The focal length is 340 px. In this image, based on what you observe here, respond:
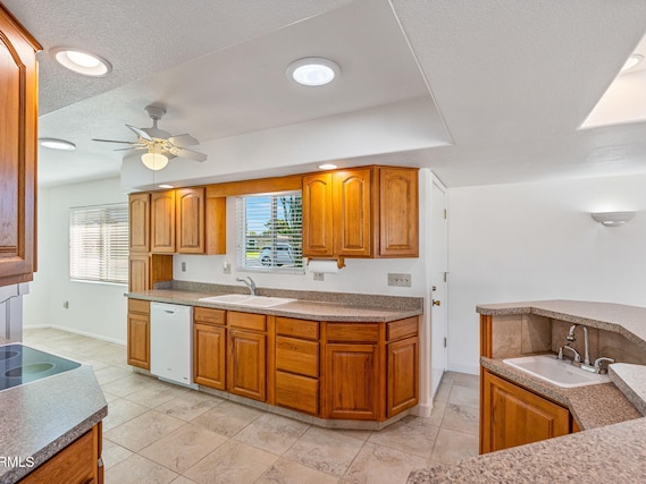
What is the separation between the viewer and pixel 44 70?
1.36 m

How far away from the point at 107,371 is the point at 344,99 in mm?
4117

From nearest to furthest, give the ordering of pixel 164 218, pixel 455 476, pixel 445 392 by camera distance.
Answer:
pixel 455 476 → pixel 445 392 → pixel 164 218

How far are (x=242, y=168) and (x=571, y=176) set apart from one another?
3.20 metres

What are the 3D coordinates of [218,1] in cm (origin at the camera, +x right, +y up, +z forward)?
(-32, 73, 101)

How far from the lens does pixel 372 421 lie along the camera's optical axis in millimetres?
2697

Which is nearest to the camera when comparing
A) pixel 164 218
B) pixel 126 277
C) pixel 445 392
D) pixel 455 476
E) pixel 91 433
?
pixel 455 476

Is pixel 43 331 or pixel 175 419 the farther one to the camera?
pixel 43 331

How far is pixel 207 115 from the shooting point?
108 inches

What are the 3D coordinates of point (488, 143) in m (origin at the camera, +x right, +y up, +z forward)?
(1.12, 0.67, 2.31)

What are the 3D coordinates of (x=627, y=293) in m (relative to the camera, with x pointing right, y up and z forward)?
(2.89, -0.49, 3.28)

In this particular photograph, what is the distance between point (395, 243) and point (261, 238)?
5.32ft

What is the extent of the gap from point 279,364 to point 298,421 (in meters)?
0.49

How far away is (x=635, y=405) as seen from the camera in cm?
115

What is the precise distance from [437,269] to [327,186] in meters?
1.43

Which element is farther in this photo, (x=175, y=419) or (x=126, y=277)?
(x=126, y=277)

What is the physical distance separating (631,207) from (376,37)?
3.15m

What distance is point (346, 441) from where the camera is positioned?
2569mm

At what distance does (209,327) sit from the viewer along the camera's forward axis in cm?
333

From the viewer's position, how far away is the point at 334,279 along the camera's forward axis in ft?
11.1

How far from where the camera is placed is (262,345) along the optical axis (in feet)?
9.95

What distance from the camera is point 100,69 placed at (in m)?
1.38

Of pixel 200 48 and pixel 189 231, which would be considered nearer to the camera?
pixel 200 48
